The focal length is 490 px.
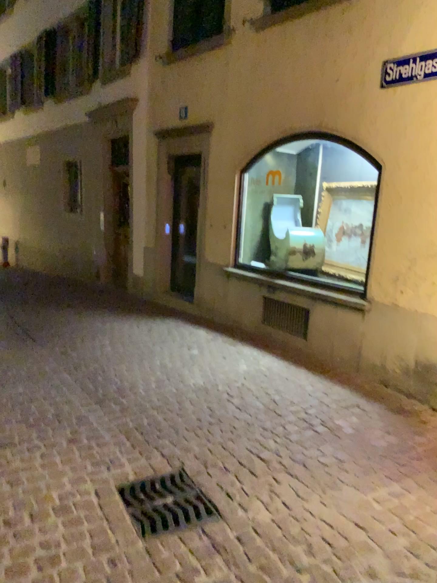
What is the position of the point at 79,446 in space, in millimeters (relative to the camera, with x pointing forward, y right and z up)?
(2945, -837, -978)

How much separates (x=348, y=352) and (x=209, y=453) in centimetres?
189

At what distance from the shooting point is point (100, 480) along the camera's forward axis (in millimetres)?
2584

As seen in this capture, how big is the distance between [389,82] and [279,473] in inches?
120

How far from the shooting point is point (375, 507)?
2.36 m

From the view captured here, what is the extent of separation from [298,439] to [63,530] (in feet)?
5.02

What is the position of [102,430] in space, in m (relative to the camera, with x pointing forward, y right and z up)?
(3.17, -0.75, -0.95)

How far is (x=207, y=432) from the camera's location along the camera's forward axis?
10.4 feet

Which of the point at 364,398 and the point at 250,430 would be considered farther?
the point at 364,398

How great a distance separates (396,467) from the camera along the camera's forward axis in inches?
109

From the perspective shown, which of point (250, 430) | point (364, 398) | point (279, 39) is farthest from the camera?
point (279, 39)

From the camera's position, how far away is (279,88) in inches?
188

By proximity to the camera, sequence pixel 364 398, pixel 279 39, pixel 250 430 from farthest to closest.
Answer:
pixel 279 39 → pixel 364 398 → pixel 250 430

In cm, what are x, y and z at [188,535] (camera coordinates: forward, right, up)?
(217, -13, -112)

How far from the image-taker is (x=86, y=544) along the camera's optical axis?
207 centimetres

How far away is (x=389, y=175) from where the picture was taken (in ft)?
12.7

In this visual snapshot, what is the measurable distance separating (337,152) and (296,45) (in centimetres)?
109

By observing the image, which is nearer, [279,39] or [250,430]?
[250,430]

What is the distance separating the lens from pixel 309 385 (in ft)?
13.4

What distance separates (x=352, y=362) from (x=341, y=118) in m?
2.13

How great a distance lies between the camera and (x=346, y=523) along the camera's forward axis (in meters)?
2.23

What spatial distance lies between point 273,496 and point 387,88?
3149 millimetres
